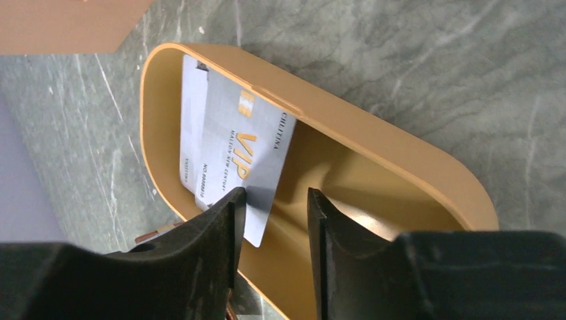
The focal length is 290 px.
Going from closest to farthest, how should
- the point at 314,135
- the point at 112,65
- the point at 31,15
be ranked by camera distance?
the point at 314,135, the point at 31,15, the point at 112,65

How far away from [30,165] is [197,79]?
2.353ft

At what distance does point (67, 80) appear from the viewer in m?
0.352

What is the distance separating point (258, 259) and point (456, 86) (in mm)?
130

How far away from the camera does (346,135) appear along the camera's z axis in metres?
0.097

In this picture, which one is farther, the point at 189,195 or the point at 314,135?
the point at 189,195

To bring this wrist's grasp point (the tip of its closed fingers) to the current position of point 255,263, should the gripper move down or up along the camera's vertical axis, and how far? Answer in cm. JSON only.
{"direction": "down", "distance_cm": 4.0}

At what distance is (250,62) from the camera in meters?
0.138

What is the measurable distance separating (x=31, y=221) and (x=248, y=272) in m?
0.707

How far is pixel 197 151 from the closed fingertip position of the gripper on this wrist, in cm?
5.5

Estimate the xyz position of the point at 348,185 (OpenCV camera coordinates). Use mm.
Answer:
(31, 14, 147)

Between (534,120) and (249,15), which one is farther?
(249,15)

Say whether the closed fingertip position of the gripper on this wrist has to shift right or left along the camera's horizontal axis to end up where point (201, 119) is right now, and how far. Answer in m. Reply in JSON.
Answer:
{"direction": "left", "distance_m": 0.041}

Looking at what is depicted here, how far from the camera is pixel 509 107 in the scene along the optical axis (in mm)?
101

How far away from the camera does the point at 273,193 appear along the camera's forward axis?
5.55 inches

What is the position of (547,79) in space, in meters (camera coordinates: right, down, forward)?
(0.085, -0.026, 0.093)

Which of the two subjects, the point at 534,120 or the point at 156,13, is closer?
the point at 534,120

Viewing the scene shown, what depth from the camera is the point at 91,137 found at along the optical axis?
1.175 feet

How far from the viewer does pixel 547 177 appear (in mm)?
100

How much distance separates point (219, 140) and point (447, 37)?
11.1 cm

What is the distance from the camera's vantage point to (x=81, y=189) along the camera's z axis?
449mm

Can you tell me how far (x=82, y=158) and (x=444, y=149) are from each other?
45.7cm

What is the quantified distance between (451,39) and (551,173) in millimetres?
59

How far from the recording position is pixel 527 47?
0.094m

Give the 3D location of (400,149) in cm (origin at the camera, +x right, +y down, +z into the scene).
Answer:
(3.8, -0.3, 9.9)

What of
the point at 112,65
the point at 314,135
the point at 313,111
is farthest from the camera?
the point at 112,65

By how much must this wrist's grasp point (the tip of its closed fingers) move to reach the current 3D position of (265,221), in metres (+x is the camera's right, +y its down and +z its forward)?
(-0.006, 0.013, 0.000)
